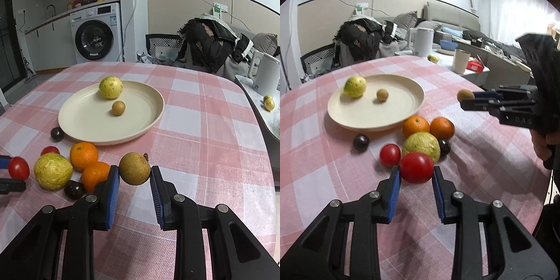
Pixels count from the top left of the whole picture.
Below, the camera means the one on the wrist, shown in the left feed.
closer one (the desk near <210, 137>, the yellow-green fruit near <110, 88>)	desk
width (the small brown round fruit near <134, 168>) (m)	0.024
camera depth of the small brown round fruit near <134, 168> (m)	0.104
